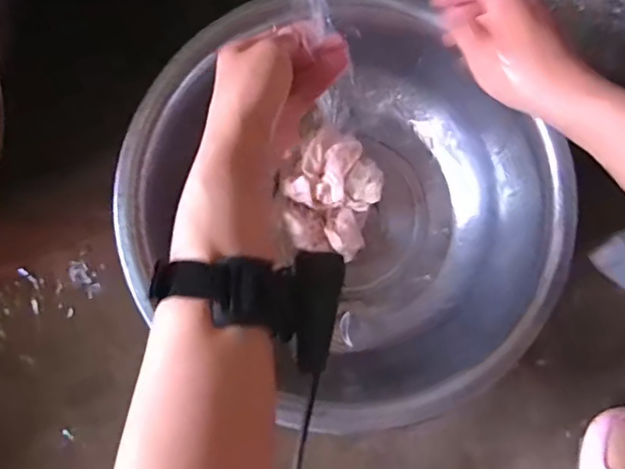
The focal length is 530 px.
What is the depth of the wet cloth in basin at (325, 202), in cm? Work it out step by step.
Edge pixels: (324, 125), (324, 252)
Physical span ≈ 13.8 cm
Apparent span = 252 - 125 = 127 px
Depth = focal length × physical span / apparent span = 530 × 13.8 / 127 = 57.6 cm
